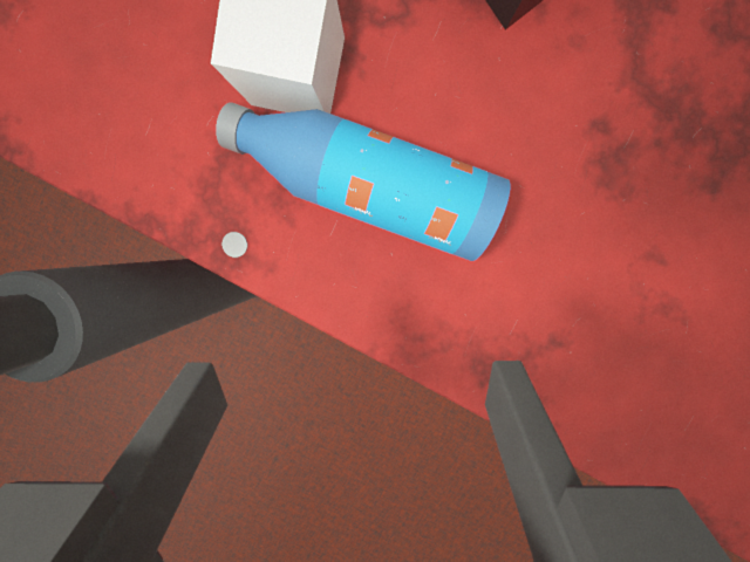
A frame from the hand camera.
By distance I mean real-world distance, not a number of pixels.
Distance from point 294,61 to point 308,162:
6 cm
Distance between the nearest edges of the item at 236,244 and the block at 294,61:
10 cm
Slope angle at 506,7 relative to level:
90 deg
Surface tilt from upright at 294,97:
0 deg
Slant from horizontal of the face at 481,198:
13 deg
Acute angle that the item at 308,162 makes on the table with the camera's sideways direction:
20 deg
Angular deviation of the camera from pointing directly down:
7 deg
